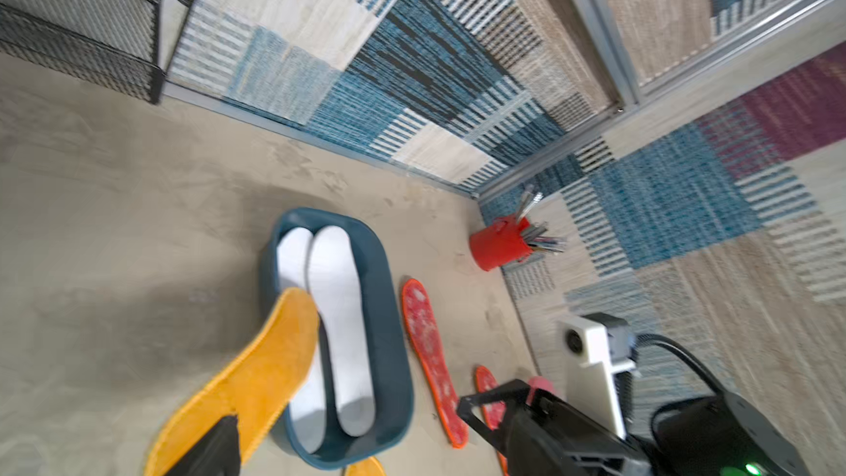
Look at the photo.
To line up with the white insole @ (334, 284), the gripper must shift left.
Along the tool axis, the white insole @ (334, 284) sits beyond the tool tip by 27.2 cm.
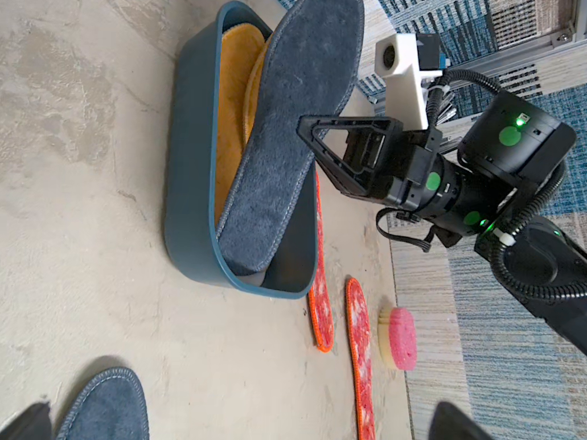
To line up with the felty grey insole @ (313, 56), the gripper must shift right.
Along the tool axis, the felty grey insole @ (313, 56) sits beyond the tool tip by 29.7 cm.
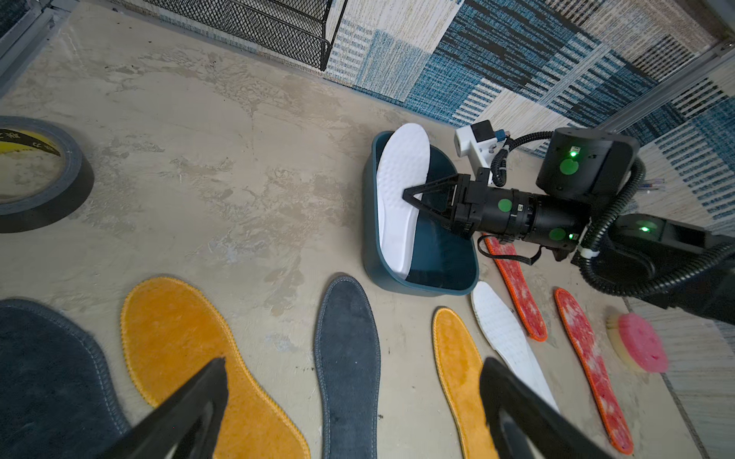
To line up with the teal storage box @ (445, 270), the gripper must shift right.
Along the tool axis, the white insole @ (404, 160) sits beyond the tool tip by 33.6 cm.
